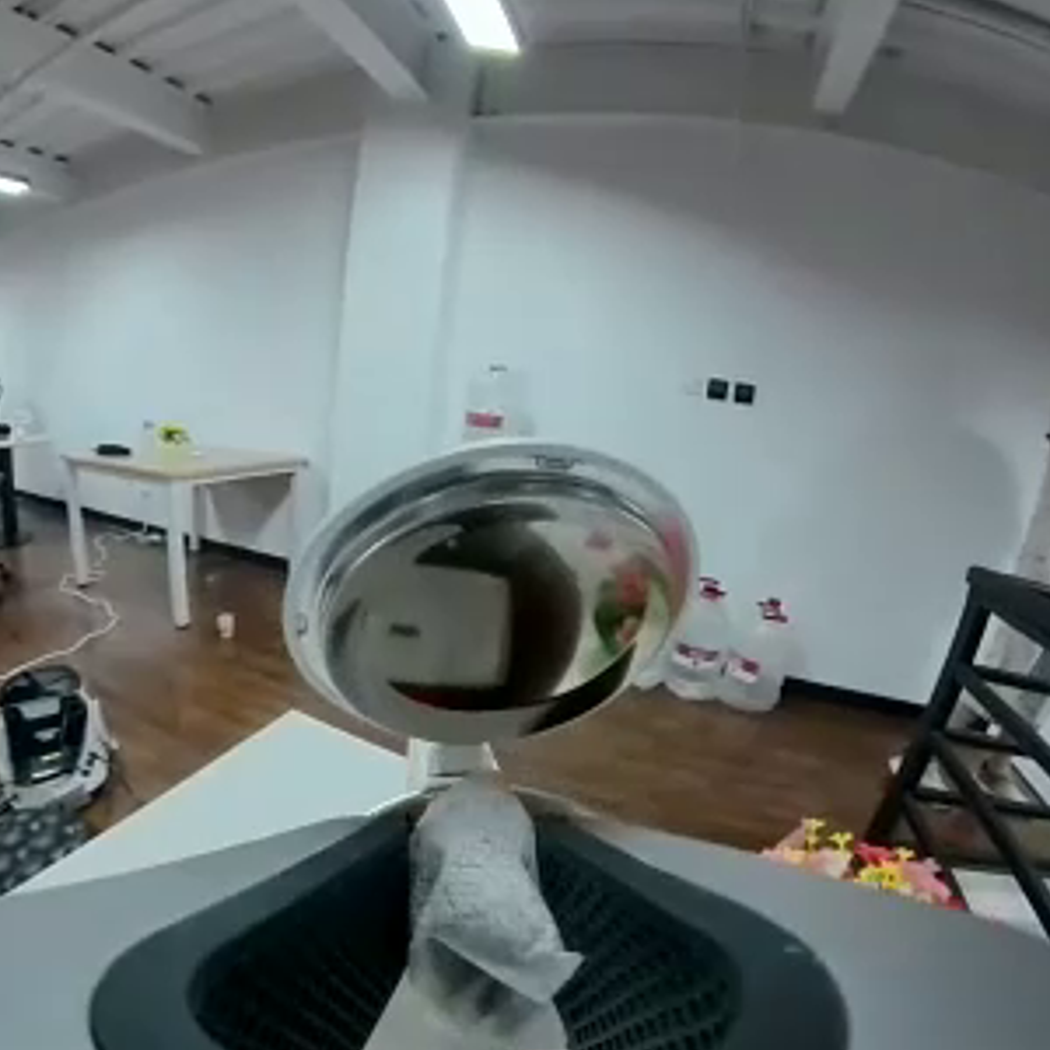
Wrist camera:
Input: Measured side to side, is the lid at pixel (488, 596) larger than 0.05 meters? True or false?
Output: True
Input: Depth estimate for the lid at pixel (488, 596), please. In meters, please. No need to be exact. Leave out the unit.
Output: 0.15
